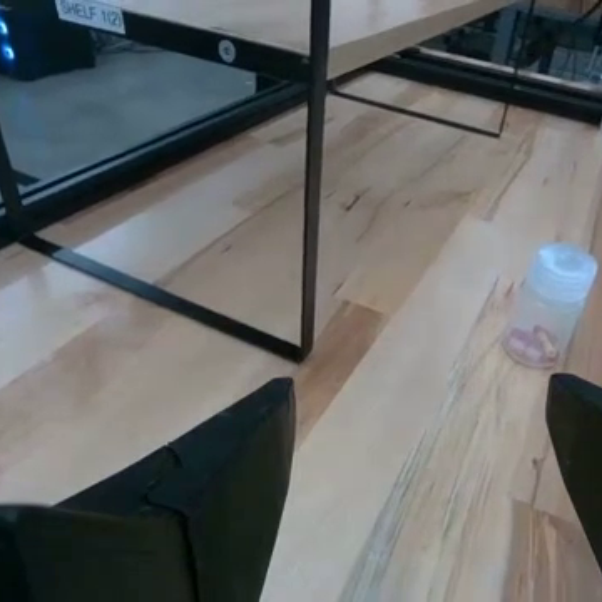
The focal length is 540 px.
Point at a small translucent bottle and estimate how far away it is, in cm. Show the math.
Location: (554, 293)
Opposite edges: (524, 363), (574, 245)
Apparent size = sqrt((574 - 524)^2 + (363 - 245)^2) = 128 px
Real size: about 6.8 cm
Depth = focal length * real size / apparent size = 540 * 6.8 / 128 = 28.7 cm
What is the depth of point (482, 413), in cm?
26.5
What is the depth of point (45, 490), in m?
0.207
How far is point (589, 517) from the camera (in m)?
0.090
